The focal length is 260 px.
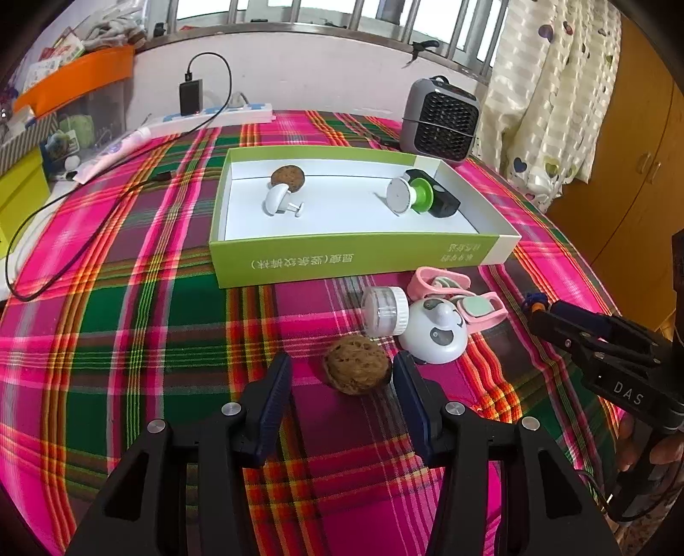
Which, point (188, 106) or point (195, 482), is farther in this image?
point (188, 106)

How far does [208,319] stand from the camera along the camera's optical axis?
0.134 m

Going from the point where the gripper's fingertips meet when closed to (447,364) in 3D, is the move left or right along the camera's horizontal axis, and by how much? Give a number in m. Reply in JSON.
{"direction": "right", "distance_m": 0.062}

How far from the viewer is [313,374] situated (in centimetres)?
12.5

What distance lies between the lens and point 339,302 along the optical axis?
0.158 meters

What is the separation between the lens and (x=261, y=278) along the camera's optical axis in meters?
0.148

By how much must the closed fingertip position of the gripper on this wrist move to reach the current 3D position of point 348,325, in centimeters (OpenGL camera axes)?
(0.4, 1.5, -1.7)

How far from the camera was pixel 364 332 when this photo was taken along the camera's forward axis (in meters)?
0.147

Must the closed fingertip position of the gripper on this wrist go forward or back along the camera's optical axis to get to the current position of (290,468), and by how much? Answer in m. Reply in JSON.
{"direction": "back", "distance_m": 0.037}

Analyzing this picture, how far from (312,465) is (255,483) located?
2.7 centimetres

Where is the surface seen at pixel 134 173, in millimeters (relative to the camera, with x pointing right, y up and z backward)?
(-256, 144, -225)

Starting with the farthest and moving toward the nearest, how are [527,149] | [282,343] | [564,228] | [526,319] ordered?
[564,228]
[527,149]
[526,319]
[282,343]

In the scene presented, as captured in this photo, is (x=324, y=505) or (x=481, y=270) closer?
(x=324, y=505)

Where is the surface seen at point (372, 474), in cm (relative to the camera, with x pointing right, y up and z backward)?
(1.4, -8.3, -9.7)

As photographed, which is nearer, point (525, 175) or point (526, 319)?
point (526, 319)

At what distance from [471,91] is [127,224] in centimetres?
84.5

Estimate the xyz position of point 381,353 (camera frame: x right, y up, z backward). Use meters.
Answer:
(0.018, -0.028, -0.114)

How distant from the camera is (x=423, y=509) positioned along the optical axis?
3.40 inches

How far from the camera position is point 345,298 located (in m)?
0.160

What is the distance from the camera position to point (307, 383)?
0.122 metres

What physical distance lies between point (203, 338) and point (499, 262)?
24.1 centimetres

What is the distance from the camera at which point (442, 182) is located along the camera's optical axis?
276mm

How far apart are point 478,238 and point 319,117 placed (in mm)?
431

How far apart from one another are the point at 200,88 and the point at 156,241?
35.6 cm

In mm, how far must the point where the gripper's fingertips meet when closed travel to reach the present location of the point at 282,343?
32

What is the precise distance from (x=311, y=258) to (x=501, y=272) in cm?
17.6

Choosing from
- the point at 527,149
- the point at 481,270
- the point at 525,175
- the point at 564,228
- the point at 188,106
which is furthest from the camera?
the point at 564,228
